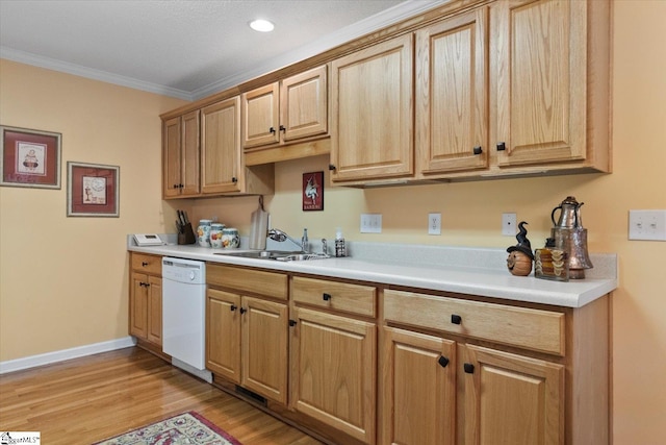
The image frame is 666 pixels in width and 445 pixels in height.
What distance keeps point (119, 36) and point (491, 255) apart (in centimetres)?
277

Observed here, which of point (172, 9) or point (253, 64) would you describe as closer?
point (172, 9)

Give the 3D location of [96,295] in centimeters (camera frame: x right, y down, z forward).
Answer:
(-202, 62, 352)

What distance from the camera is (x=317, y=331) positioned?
2027mm

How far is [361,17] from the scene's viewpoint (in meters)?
2.55

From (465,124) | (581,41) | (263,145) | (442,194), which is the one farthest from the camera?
(263,145)

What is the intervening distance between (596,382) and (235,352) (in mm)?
1854

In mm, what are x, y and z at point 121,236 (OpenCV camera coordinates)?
(-1886, 120, 3668)

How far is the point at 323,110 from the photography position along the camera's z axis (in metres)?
2.43

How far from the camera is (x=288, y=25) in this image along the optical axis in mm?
2664

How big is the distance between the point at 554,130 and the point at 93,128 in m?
3.49

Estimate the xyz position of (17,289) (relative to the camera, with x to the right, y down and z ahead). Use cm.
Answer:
(-239, 50, 311)

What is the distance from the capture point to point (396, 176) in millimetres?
2082

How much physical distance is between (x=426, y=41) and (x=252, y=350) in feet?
6.21

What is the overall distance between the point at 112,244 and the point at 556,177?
11.3 ft

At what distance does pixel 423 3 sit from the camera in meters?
2.31

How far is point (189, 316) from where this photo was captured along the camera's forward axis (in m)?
2.82

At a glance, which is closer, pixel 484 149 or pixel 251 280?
pixel 484 149

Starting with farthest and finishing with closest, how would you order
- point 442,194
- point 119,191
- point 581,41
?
point 119,191, point 442,194, point 581,41

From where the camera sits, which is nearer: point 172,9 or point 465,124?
point 465,124

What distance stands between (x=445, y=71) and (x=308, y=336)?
1426mm

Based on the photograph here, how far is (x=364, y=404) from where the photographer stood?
183 centimetres

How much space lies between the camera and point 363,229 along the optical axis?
2.61 meters
